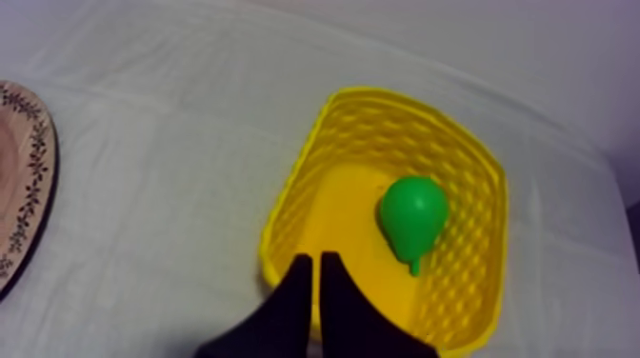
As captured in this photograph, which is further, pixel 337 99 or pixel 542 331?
pixel 542 331

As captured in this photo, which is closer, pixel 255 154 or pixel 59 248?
pixel 59 248

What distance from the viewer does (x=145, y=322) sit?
255 mm

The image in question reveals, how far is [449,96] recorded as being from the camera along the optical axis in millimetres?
499

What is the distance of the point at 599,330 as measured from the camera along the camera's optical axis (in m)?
0.37

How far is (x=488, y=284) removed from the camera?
265 mm

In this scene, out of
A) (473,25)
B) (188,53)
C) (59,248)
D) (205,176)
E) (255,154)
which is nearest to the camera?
(59,248)

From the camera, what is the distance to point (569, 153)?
0.53 m

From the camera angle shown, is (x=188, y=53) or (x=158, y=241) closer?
(x=158, y=241)

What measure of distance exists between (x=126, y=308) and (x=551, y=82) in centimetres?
64.0

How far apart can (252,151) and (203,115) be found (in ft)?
0.23

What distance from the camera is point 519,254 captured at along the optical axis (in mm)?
397

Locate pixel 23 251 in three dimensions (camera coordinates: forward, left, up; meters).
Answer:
(0.231, 0.263, -0.061)

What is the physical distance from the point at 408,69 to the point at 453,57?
0.08m

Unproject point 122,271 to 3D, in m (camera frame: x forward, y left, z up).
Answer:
(0.268, 0.175, -0.077)

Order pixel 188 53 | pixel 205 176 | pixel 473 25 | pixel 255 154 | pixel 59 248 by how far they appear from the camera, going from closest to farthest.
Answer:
pixel 59 248
pixel 205 176
pixel 255 154
pixel 188 53
pixel 473 25

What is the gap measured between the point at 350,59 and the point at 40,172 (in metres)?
0.40

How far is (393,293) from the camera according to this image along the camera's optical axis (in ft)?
1.08

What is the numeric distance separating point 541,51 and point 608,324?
1.356ft

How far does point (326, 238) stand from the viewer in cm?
33.9

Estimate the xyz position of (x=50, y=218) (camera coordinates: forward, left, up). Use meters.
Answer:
(0.267, 0.257, -0.035)

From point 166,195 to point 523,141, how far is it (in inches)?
19.01

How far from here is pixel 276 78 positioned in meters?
0.42
